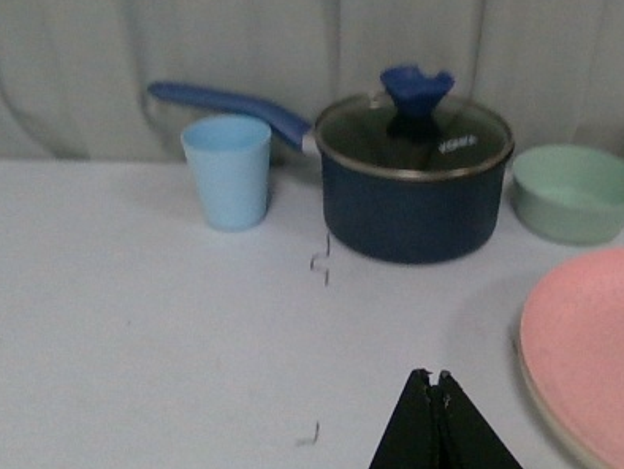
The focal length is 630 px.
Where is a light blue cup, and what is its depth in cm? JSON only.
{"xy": [232, 178], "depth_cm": 53.3}
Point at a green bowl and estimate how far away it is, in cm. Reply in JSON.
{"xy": [577, 192], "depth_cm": 62.2}
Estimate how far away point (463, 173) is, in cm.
48.4
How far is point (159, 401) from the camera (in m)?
0.403
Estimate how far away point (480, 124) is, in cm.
53.7
